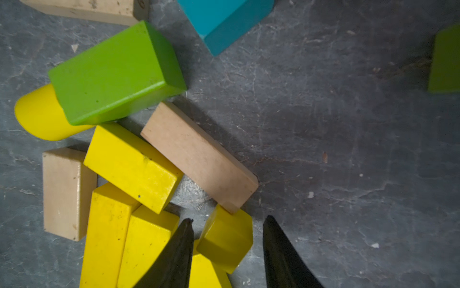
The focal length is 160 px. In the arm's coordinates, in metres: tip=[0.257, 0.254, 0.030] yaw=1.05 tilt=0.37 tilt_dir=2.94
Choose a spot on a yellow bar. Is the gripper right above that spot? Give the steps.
Yellow bar: at (39, 112)
Going straight down, the gripper lands at: (227, 231)
Error right in the picture ≈ -0.108 m
Error up in the picture ≈ 0.064 m
Picture right, in the arm's axes = (cos(yaw), sin(yaw)) = (cos(1.05), sin(1.05)) = (0.498, 0.867)
Picture up, in the arm's axes = (-sin(yaw), cos(yaw)) = (-0.867, 0.498)
Move = error right × picture right + error up × picture up = -0.108 × (0.498, 0.867) + 0.064 × (-0.867, 0.498) = (-0.109, -0.062) m
New position = tip + move = (0.257, 0.254) + (-0.109, -0.062) = (0.148, 0.192) m
Distance to move = √((-0.109)² + (-0.062)²) = 0.125 m
Lined up (within 0.02 m)? 0.125 ≥ 0.02, so no
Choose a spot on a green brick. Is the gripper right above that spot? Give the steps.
Green brick: at (125, 75)
Going straight down, the gripper lands at: (227, 231)
Error right in the picture ≈ -0.050 m
Error up in the picture ≈ 0.081 m
Picture right, in the arm's axes = (cos(yaw), sin(yaw)) = (cos(1.05), sin(1.05)) = (0.498, 0.867)
Picture up, in the arm's axes = (-sin(yaw), cos(yaw)) = (-0.867, 0.498)
Move = error right × picture right + error up × picture up = -0.050 × (0.498, 0.867) + 0.081 × (-0.867, 0.498) = (-0.095, -0.003) m
New position = tip + move = (0.257, 0.254) + (-0.095, -0.003) = (0.162, 0.251) m
Distance to move = √((-0.095)² + (-0.003)²) = 0.095 m
Lined up (within 0.02 m)? 0.095 ≥ 0.02, so no
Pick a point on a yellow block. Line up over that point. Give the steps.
Yellow block: at (122, 157)
Going straight down, the gripper lands at: (227, 231)
Error right in the picture ≈ -0.069 m
Error up in the picture ≈ 0.038 m
Picture right, in the arm's axes = (cos(yaw), sin(yaw)) = (cos(1.05), sin(1.05)) = (0.498, 0.867)
Picture up, in the arm's axes = (-sin(yaw), cos(yaw)) = (-0.867, 0.498)
Move = error right × picture right + error up × picture up = -0.069 × (0.498, 0.867) + 0.038 × (-0.867, 0.498) = (-0.067, -0.041) m
New position = tip + move = (0.257, 0.254) + (-0.067, -0.041) = (0.190, 0.213) m
Distance to move = √((-0.067)² + (-0.041)²) = 0.079 m
Lined up before moving (within 0.02 m)? 0.079 ≥ 0.02, so no
